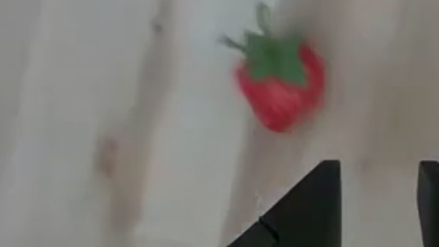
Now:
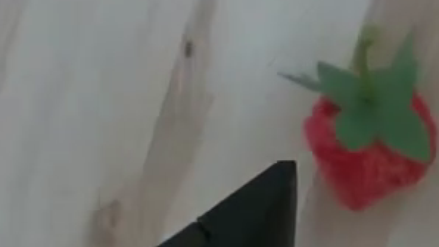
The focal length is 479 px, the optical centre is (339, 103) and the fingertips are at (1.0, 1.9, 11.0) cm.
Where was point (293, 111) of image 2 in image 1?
[228, 65]
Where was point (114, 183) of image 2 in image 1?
[110, 124]
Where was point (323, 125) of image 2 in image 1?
[246, 73]
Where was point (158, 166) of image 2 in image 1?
[140, 111]
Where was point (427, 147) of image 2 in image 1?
[307, 78]
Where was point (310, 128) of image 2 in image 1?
[239, 76]
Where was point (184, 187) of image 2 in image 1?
[160, 124]
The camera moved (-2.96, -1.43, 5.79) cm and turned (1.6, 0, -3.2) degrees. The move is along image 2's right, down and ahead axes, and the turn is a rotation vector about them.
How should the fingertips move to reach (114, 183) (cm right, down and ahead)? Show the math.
Same point in image 1: (110, 124)
Lens distortion: small
With the camera's turn undone = (110, 124) rotated by (-1.6, 0, 3.2) degrees = (109, 125)
Disparity in y = 125 − 183 = -58 px
Pixels from centre = 125 − 103 = 22 px
Depth = (focal length × move down − pixels from centre × move ahead) / disparity = (479 × (-1.43) − 22 × 5.79) / (-58) = (-684.97 − 127.38) / (-58) = -812.35 / (-58) = 14.0 cm
Right of the camera = (x − centre x) × depth / focal length = (114 − 339) × 14.0 / 479 = -6.6 cm
Down from the camera = (y − centre y) × depth / focal length = (183 − 103) × 14.0 / 479 = 2.3 cm
Offset = (right, down, depth) − fingertips = (-6.6, 2.3, 14.0) − (1.0, 1.9, 11.0) = (-7.6, 0.4, 3.0) cm
If I closed now, would that point be between the fingertips? no
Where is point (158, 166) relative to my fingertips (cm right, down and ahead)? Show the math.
Same point in image 1: (140, 111)
Lens distortion: small
With the camera's turn undone = (140, 111) rotated by (-1.6, 0, 3.2) degrees = (139, 113)
Disparity in y = 113 − 166 = -53 px
Pixels from centre = 113 − 103 = 10 px
Depth = (focal length × move down − pixels from centre × move ahead) / disparity = (479 × (-1.43) − 10 × 5.79) / (-53) = (-684.97 − 57.9) / (-53) = -742.87 / (-53) = 14.0 cm
Right of the camera = (x − centre x) × depth / focal length = (158 − 339) × 14.0 / 479 = -5.3 cm
Down from the camera = (y − centre y) × depth / focal length = (166 − 103) × 14.0 / 479 = 1.8 cm
Offset = (right, down, depth) − fingertips = (-5.3, 1.8, 14.0) − (1.0, 1.9, 11.0) = (-6.3, -0.1, 3.0) cm
If I closed now, would that point be between the fingertips? no
